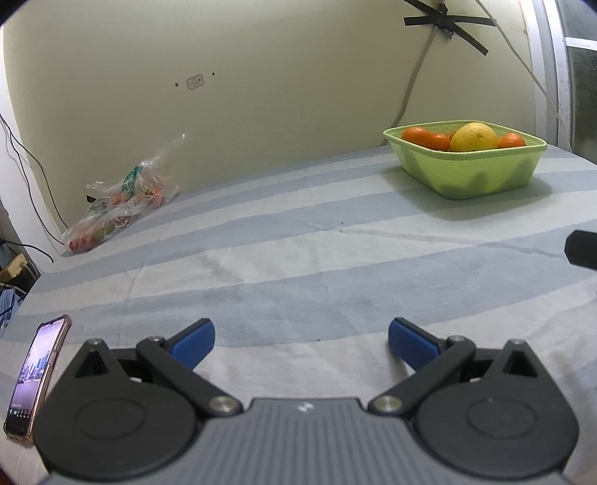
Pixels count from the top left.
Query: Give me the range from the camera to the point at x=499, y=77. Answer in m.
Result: It's roughly 0.400 m from the lens.
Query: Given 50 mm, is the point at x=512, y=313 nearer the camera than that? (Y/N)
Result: N.
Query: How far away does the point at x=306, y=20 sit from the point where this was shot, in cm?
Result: That's 36.8 cm.
